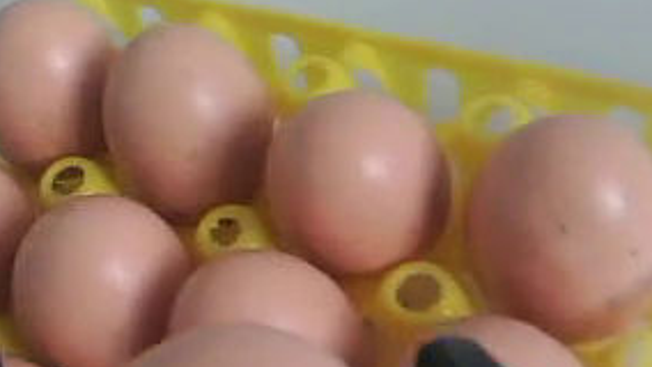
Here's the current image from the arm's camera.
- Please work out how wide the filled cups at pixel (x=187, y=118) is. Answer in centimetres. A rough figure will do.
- 4 centimetres
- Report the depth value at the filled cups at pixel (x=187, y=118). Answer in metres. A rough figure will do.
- 0.26 metres
